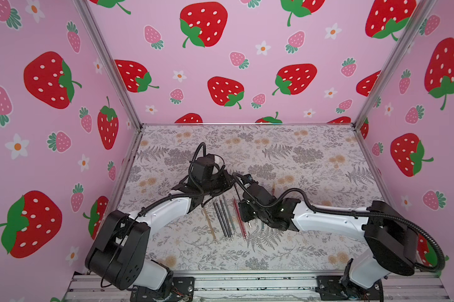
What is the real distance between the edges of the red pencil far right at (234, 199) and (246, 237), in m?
0.157
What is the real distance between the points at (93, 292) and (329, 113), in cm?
125.8
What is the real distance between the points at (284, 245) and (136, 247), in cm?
58.0
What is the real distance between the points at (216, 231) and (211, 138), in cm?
48.1
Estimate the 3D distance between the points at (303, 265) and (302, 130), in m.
0.666
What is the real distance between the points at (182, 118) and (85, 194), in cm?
58.7
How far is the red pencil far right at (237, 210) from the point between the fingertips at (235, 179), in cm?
14.1
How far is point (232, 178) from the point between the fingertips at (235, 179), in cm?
1.3
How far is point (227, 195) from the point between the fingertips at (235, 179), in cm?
13.3
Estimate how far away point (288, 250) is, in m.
0.839
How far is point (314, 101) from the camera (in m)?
1.171
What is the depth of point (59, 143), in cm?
72.3
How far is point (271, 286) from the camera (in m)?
0.769
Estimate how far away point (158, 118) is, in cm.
123.8
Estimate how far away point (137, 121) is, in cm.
123.3
